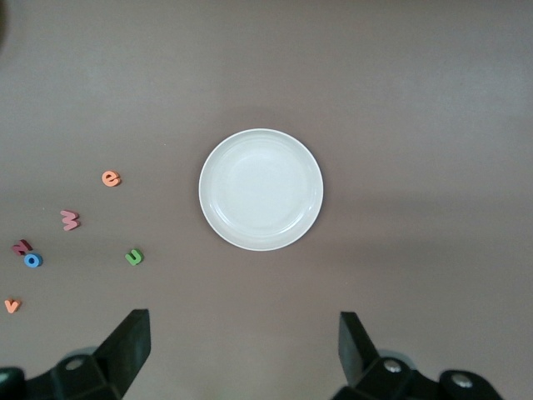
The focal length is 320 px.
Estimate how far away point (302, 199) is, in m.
0.532
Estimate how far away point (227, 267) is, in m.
0.568
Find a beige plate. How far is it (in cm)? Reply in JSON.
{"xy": [261, 190], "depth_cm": 53.4}
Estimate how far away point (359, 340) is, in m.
0.120
